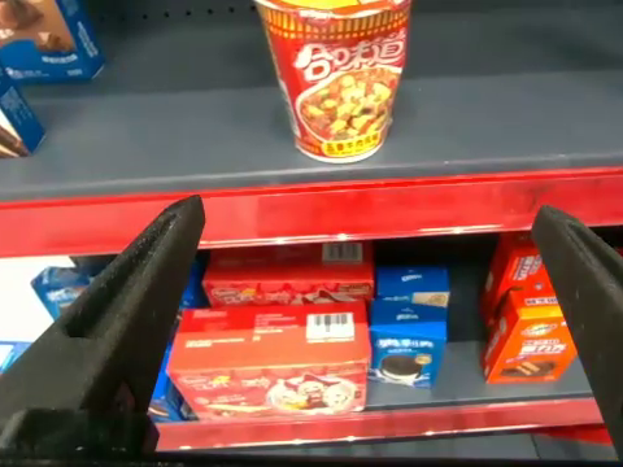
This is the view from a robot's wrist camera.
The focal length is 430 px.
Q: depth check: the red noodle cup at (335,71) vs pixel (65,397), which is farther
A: the red noodle cup at (335,71)
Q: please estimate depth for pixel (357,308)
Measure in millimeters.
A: 536 millimeters
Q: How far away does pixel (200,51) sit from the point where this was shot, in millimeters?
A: 437 millimeters
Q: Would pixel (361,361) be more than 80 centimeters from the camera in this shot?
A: no
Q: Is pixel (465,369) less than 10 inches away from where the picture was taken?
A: no
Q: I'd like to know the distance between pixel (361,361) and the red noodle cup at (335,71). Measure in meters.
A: 0.340 meters
